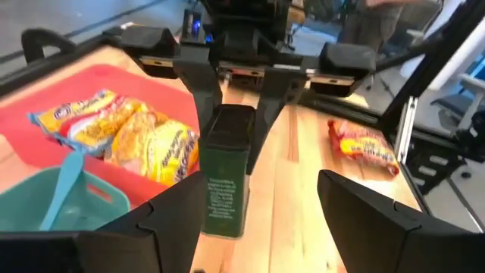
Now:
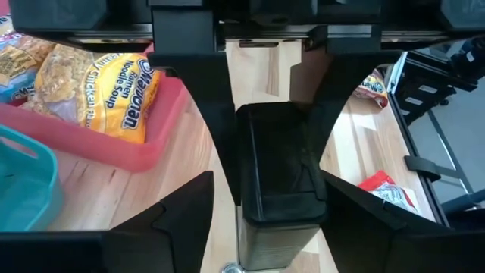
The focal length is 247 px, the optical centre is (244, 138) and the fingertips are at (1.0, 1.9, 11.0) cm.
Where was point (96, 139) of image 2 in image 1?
[154, 189]
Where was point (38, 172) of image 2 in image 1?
[111, 214]
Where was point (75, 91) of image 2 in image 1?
[140, 152]
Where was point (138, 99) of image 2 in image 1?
[185, 160]
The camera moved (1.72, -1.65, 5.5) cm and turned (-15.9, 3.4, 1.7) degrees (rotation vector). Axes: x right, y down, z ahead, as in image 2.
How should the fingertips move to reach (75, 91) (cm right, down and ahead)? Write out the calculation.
In image 1: (140, 152)
Lens distortion: small
With the camera's turn undone = (140, 152) rotated by (15.9, -3.4, -1.7) degrees = (119, 85)
Disparity in x = 119 − 75 = 44 px
Pixels from centre = 119 − 244 = -125 px
Depth = (focal length × move right − pixels from centre × move ahead) ÷ disparity = (247 × 1.72 − (-125) × 5.5) ÷ 44 = (424.84 − (-687.5)) ÷ 44 = 1112.34 ÷ 44 = 25.3 cm
Right of the camera ≈ -17.6 cm
Down from the camera ≈ -4.9 cm
From the fingertips = (right, down, depth) − fingertips = (-17.6, -4.9, 25.3) − (1.0, 1.9, 11.0) = (-18.6, -6.8, 14.3) cm
Would the fingertips close on that exact spot? no
